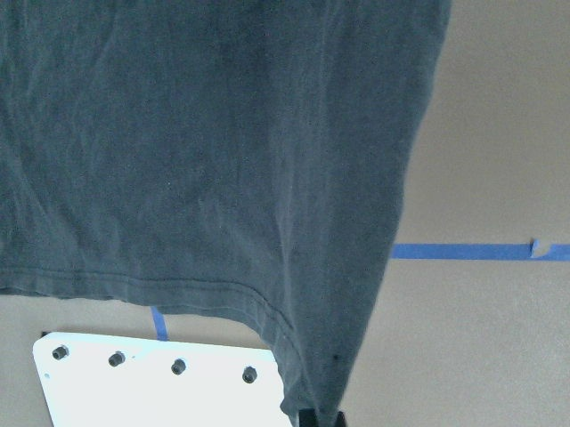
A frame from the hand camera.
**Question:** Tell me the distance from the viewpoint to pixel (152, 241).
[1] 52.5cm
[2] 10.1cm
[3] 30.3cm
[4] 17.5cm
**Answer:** 3

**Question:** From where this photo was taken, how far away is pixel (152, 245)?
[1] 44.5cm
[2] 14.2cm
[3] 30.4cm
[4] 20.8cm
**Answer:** 3

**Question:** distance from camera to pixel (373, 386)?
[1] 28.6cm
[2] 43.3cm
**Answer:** 1

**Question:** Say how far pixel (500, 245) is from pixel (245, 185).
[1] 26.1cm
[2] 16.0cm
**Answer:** 2

